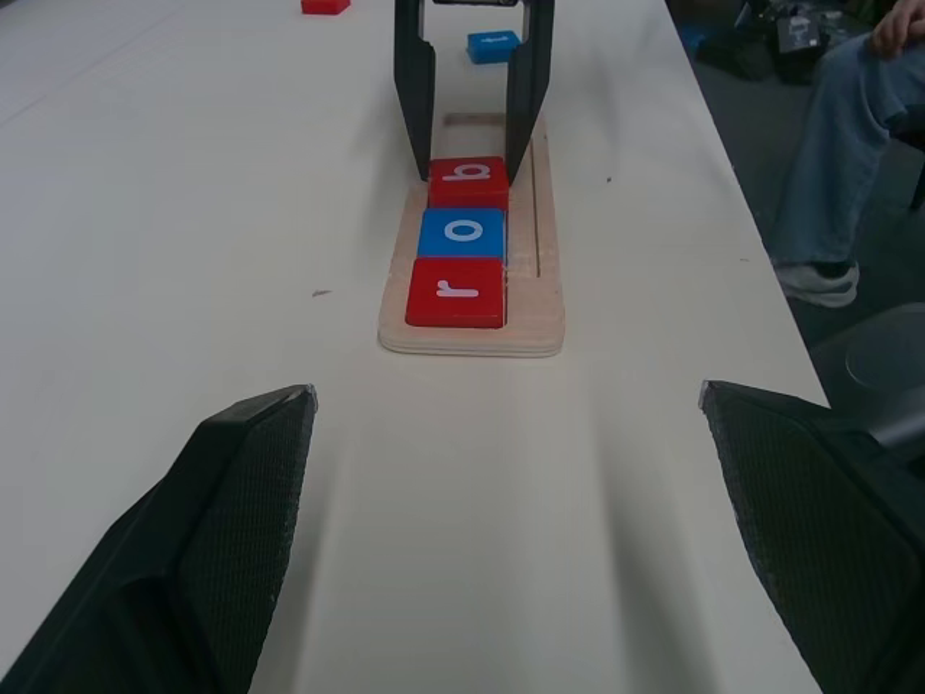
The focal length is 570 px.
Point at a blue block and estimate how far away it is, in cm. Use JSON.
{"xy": [451, 232], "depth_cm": 20.9}
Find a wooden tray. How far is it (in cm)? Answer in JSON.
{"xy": [535, 328], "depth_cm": 18.6}
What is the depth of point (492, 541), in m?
0.142
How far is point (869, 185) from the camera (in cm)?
96.6
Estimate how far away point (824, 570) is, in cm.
7.0
